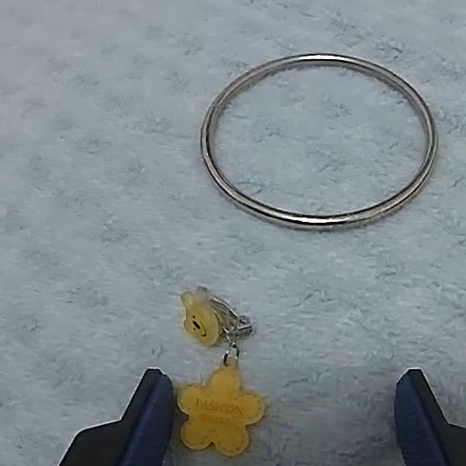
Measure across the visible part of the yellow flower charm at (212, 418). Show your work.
Physical size: about 1.9 cm
Endpoints: (182, 442), (249, 391)
Apparent size = sqrt((249 - 182)^2 + (442 - 391)^2) = 84 px
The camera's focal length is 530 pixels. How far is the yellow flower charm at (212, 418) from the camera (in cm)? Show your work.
Depth = focal length * physical size / apparent size = 530 * 1.9 / 84 = 12.0 cm
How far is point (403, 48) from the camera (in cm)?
17.6
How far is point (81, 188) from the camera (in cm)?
15.3
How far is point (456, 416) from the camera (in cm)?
11.1
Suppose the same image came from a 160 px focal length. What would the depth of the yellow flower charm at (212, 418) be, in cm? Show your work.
Depth = focal length * physical size / apparent size = 160 * 1.9 / 84 = 3.6 cm
